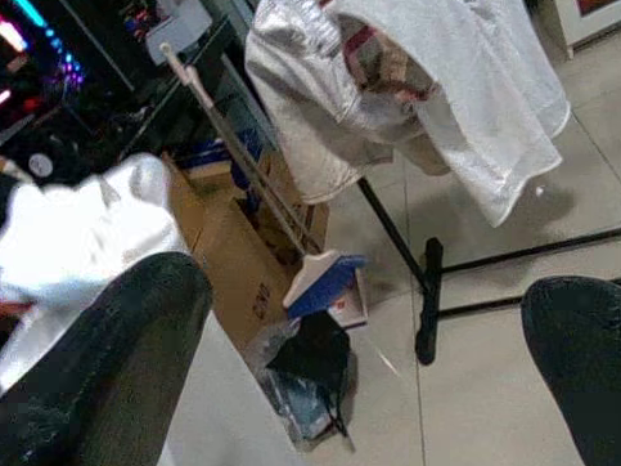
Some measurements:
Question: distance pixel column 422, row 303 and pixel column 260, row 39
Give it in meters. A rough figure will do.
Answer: 0.69 meters

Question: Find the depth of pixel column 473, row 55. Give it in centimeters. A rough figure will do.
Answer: 80 centimeters

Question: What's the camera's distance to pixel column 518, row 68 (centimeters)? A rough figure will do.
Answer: 84 centimeters

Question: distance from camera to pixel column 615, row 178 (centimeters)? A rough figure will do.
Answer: 113 centimeters

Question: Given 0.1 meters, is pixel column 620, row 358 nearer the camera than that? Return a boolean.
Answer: true

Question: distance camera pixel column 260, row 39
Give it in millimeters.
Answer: 807 millimeters

